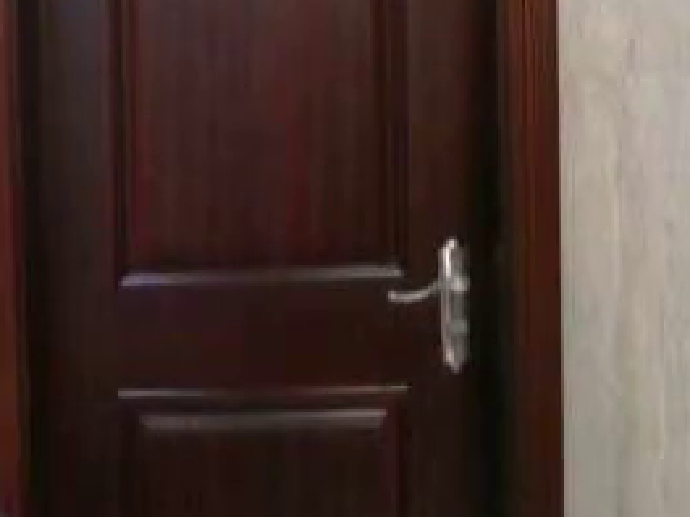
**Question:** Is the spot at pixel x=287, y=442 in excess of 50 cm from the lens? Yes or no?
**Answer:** yes

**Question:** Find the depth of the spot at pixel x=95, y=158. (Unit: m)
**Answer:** 1.278 m

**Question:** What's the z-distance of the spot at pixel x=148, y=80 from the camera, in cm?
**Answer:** 128.5 cm

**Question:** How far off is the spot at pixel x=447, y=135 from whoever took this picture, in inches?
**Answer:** 52.2 in

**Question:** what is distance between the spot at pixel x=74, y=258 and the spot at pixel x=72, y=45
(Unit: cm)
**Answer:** 24.6 cm

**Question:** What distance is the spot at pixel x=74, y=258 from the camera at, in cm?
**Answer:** 127.7 cm

